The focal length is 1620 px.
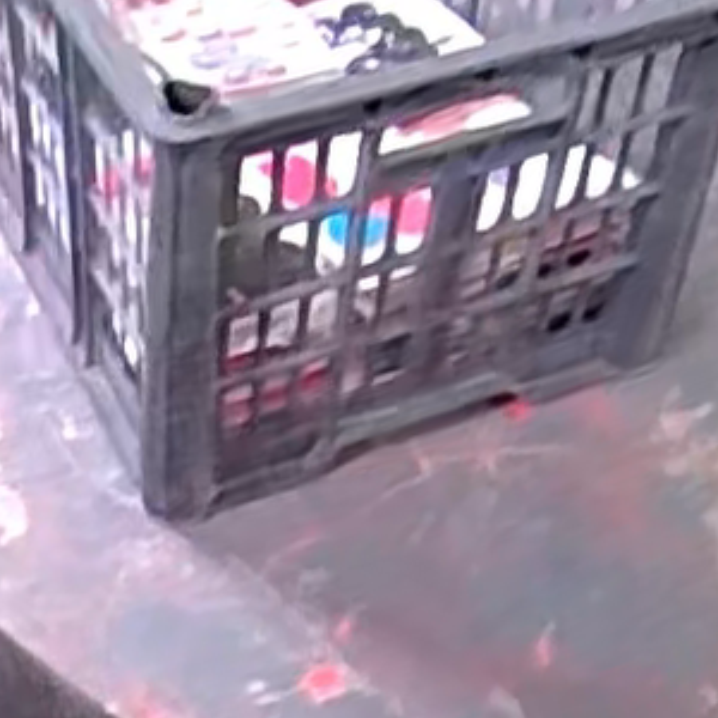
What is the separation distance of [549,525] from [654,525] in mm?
58

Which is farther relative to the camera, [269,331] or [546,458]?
[546,458]

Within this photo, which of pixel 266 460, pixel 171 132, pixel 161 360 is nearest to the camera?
pixel 171 132

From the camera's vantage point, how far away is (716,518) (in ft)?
3.006

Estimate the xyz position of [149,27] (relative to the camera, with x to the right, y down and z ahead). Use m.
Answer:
(-0.130, -0.206, 0.990)

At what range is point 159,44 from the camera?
987 mm

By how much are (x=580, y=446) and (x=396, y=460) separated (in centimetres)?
10.8

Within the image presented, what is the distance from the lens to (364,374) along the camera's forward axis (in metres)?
0.887

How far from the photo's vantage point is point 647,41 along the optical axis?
0.782 metres

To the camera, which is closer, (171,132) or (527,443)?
(171,132)

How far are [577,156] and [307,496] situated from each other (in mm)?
238

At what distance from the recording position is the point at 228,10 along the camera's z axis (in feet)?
3.345

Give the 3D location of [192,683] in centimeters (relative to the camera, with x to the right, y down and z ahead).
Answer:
(-8.2, 15.9, 80.2)

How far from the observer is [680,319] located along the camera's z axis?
100.7 cm

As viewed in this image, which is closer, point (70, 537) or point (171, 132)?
point (171, 132)

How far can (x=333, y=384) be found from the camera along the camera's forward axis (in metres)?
0.880

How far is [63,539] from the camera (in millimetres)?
862

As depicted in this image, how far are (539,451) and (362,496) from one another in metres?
0.112

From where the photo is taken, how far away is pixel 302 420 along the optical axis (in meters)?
0.888

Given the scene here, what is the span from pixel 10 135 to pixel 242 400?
0.828 ft

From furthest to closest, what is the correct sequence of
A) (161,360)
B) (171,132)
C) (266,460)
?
(266,460)
(161,360)
(171,132)

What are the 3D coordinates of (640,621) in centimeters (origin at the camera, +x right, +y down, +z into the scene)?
(14.4, 13.5, 86.2)

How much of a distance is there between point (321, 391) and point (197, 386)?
0.097 meters
